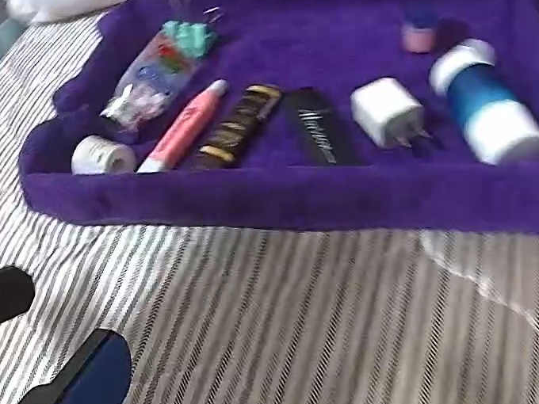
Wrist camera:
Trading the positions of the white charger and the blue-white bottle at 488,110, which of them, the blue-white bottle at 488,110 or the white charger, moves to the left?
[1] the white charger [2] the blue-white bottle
[2]
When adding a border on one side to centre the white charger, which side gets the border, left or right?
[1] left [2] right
[2]
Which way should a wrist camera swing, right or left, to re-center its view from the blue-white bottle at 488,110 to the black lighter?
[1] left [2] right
[1]
